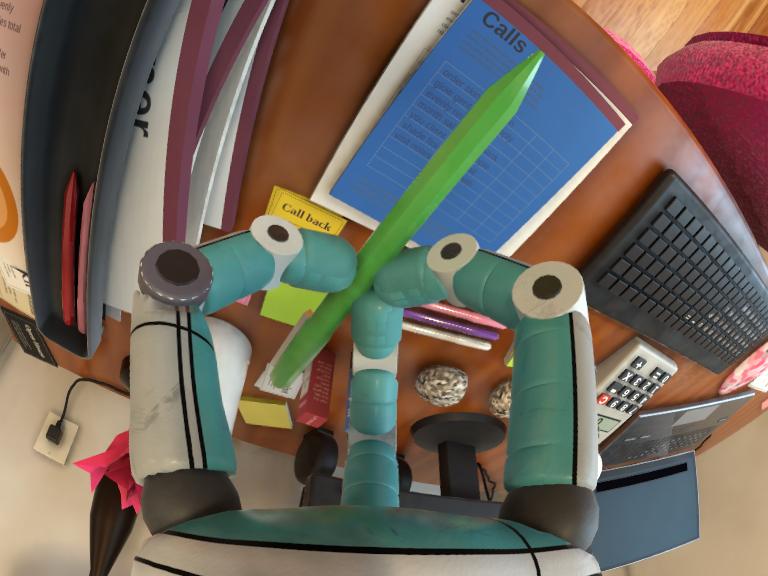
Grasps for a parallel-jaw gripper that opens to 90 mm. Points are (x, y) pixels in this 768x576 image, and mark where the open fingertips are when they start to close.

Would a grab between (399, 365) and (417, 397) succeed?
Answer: No

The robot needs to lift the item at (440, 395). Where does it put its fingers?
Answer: [[405, 379], [475, 372]]

